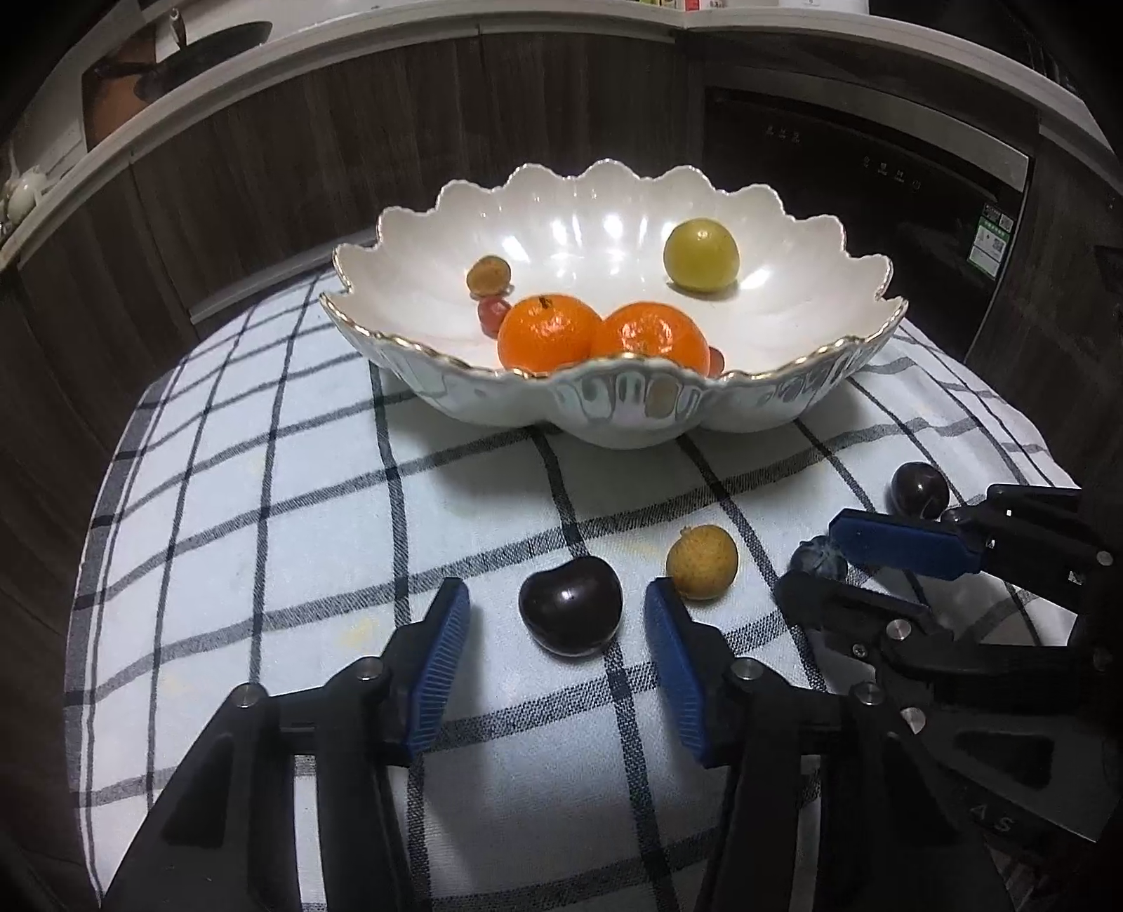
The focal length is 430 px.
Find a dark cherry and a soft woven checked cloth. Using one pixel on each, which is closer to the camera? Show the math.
Dark cherry: at (570, 606), depth ≈ 11.0 cm
Soft woven checked cloth: at (286, 508), depth ≈ 15.8 cm
Comparison: 11.0 < 15.8
Closer to the camera: dark cherry
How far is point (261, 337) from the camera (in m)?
0.258
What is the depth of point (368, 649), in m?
0.122
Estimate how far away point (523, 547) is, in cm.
14.6
